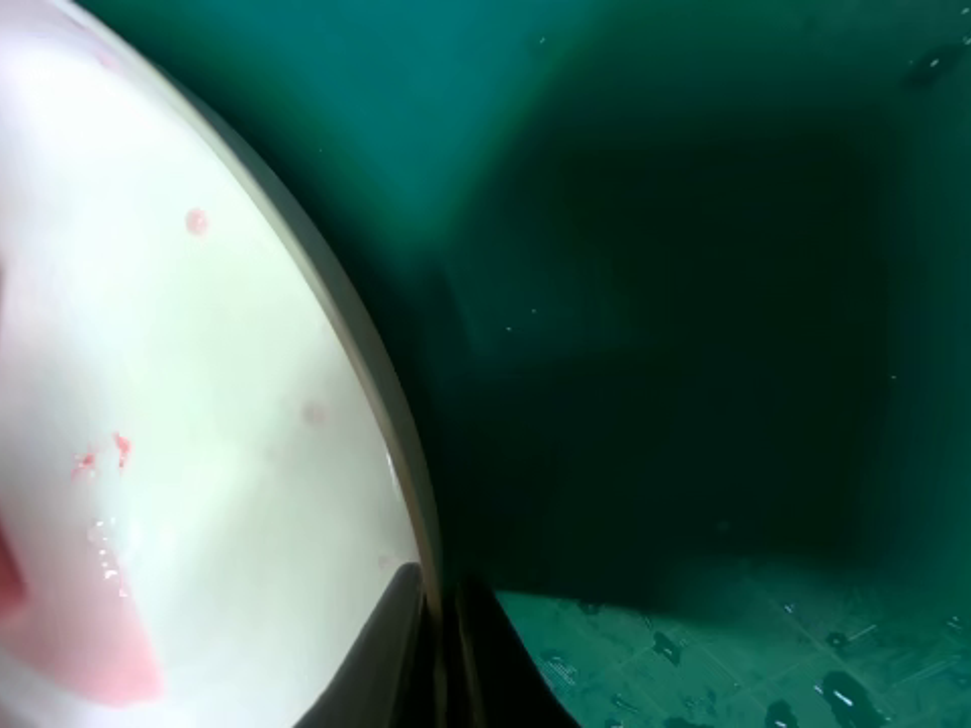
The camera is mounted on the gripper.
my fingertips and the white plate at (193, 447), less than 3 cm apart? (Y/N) N
